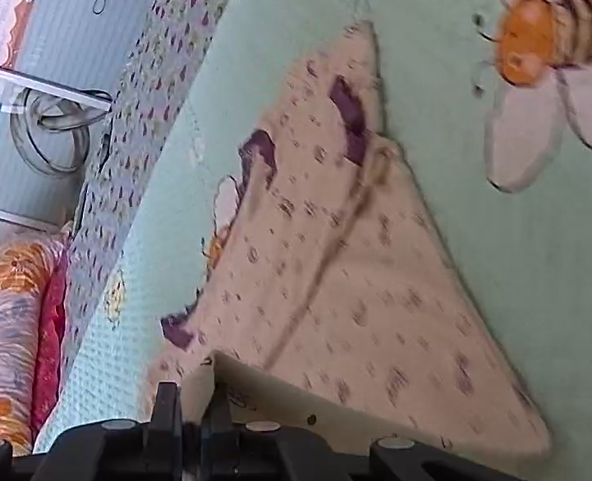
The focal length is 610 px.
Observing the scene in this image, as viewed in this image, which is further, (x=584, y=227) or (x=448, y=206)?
(x=448, y=206)

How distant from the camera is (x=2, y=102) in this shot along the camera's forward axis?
2.35 m

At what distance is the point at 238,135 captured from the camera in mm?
646

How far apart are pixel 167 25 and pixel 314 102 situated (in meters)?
0.85

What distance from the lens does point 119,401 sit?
0.80 m

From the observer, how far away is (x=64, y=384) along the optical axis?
46.73 inches

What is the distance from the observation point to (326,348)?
1.231 feet

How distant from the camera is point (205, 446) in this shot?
0.10 metres

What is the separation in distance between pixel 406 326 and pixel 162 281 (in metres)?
0.50

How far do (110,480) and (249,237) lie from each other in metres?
0.44

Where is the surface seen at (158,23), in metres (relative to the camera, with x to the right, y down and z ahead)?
(-0.302, -0.497, 1.309)

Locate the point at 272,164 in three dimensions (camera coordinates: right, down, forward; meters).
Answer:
(-0.020, -0.066, 0.532)

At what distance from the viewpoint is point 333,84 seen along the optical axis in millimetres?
440

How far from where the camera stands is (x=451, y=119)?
0.33 meters

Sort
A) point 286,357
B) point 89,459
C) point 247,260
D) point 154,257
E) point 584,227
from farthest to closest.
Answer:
point 154,257, point 247,260, point 286,357, point 584,227, point 89,459

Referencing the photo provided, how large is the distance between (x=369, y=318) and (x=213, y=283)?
0.897 feet

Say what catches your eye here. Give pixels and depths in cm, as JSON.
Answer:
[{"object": "bee", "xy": [553, 33], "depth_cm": 26.8}, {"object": "garment", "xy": [360, 308], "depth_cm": 35.7}]

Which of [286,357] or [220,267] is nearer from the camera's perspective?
[286,357]
